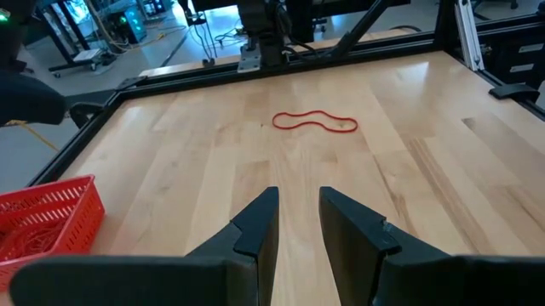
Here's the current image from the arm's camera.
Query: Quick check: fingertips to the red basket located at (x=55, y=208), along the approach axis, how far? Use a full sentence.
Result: The forward offset of the red basket from the gripper's fingertips along the tool axis is 20.8 cm.
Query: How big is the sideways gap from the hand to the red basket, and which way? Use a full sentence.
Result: The horizontal offset in the image from the tool tip to the red basket is 29.1 cm to the left.
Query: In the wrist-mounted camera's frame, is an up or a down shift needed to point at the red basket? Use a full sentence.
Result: To point right at the red basket, the image-frame shift for the gripper is down.
